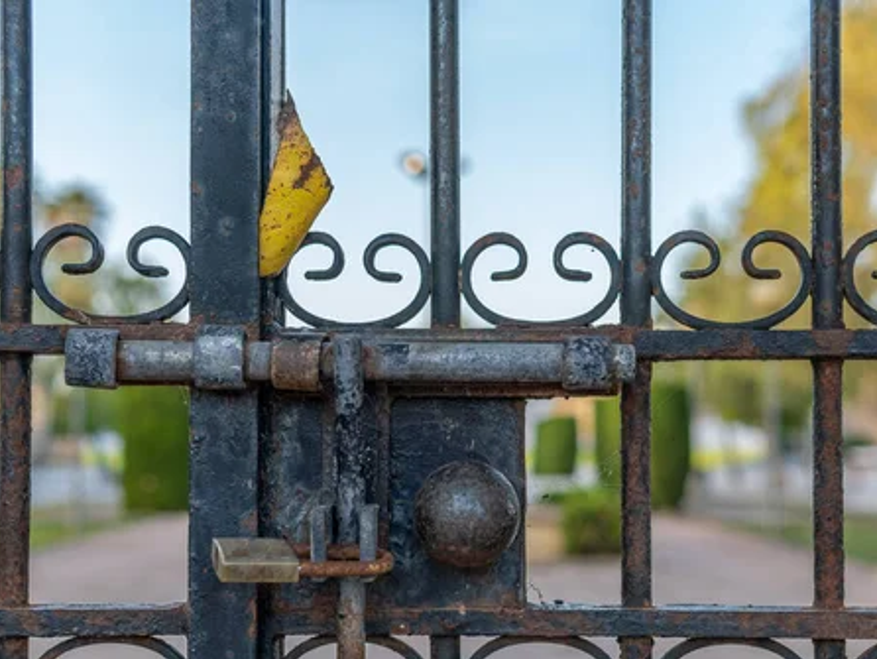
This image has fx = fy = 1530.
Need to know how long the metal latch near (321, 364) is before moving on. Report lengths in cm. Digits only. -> 34.9
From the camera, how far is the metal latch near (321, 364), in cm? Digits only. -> 94.0
